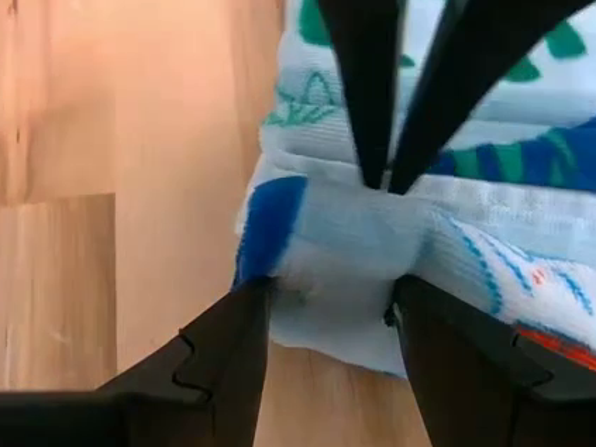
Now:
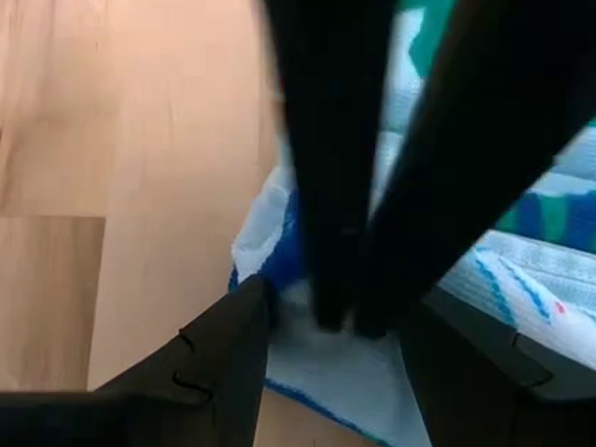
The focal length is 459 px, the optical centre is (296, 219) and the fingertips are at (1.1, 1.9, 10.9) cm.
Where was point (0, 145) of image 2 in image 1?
[19, 144]
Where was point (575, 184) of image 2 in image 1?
[526, 130]
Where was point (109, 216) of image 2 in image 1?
[117, 192]
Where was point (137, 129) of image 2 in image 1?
[131, 116]
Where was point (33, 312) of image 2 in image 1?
[65, 279]
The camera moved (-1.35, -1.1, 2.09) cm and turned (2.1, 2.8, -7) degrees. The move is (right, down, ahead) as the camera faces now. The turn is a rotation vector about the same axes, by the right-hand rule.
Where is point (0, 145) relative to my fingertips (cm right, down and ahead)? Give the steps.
In image 1: (19, 144)
Lens distortion: small
Corrected for the turn = (19, 144) rotated by (-2.1, -2.8, 7) degrees = (0, 124)
Parallax in y = 124 - 145 = -21 px
Pixels from centre = 124 - 219 = -95 px
Depth = (focal length · move down - pixels from centre · move ahead) / parallax = (459 · (-1.1) - (-95) · 2.09) / (-21) = (-504.9 - (-198.55)) / (-21) = -306.35 / (-21) = 14.6 cm
Right of the camera = (x - centre x) · depth / focal length = (0 - 296) · 14.6 / 459 = -9.4 cm
Down from the camera = (y - centre y) · depth / focal length = (145 - 219) · 14.6 / 459 = -2.4 cm
Offset = (right, down, depth) - fingertips = (-9.4, -2.4, 14.6) - (1.1, 1.9, 10.9) = (-10.5, -4.3, 3.7) cm
Between the fingers? no
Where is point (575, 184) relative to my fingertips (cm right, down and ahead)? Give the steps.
In image 1: (526, 130)
Lens distortion: small
Corrected for the turn = (526, 130) rotated by (-2.1, -2.8, 7) degrees = (505, 176)
Parallax in x = 505 - 575 = -70 px
Pixels from centre = 505 - 296 = 209 px
Depth = (focal length · move right - pixels from centre · move ahead) / parallax = (459 · (-1.35) - 209 · 2.09) / (-70) = (-619.65 - 436.81) / (-70) = -1056.46 / (-70) = 15.1 cm
Right of the camera = (x - centre x) · depth / focal length = (575 - 296) · 15.1 / 459 = 9.2 cm
Down from the camera = (y - centre y) · depth / focal length = (184 - 219) · 15.1 / 459 = -1.2 cm
Offset = (right, down, depth) - fingertips = (9.2, -1.2, 15.1) - (1.1, 1.9, 10.9) = (8.1, -3.1, 4.2) cm
Between the fingers? no
